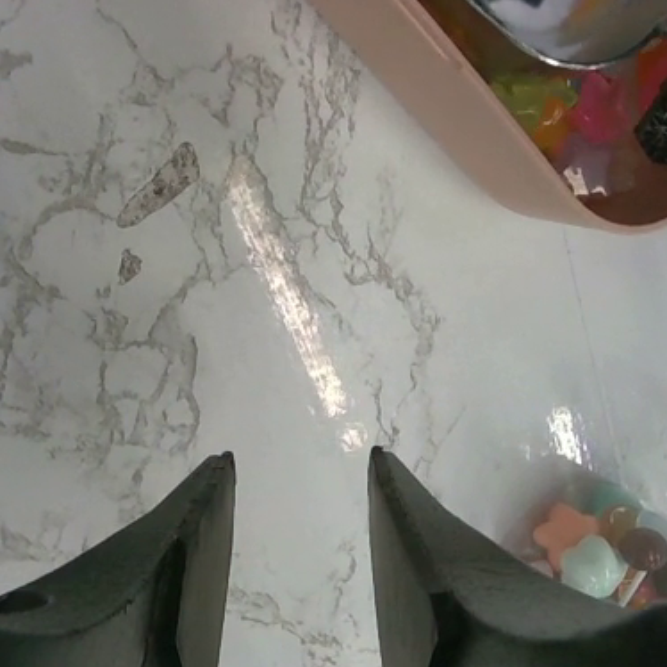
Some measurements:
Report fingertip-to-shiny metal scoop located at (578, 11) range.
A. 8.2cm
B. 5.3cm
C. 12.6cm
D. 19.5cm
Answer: C. 12.6cm
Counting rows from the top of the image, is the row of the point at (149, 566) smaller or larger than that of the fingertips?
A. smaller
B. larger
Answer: B. larger
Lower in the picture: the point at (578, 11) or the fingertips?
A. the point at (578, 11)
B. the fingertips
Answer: B. the fingertips
